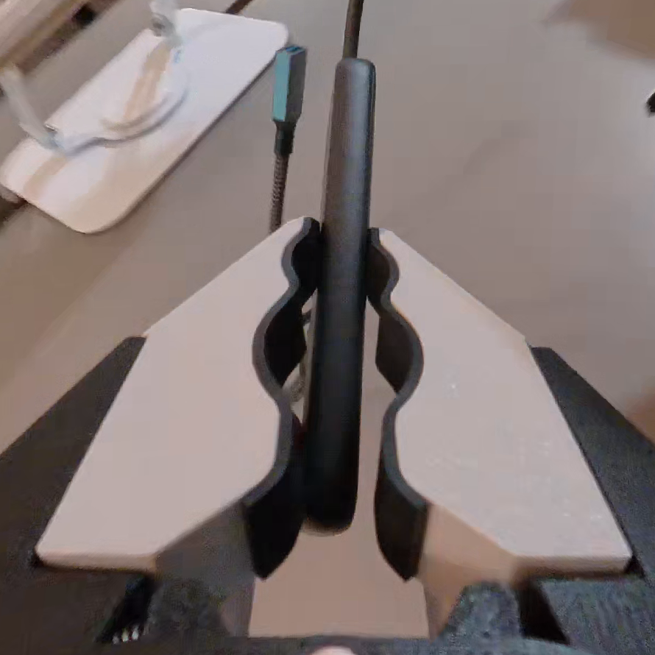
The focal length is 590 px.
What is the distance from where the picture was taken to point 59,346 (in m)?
0.366

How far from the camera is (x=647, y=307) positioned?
0.829 feet

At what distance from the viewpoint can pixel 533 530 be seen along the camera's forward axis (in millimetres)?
68

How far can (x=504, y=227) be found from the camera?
0.298 m

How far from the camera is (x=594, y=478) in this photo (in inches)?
2.91

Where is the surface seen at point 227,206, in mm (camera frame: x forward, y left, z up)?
(377, 63, 81)

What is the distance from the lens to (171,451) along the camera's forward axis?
7.8cm

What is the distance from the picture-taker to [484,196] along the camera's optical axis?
31.1cm

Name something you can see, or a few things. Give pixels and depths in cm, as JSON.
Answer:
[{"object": "slim black USB hub", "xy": [344, 340], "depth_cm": 12.4}, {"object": "grey table", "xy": [555, 187], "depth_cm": 29.8}, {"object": "white stand", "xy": [142, 110], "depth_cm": 44.4}]

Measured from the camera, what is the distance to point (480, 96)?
0.348 m
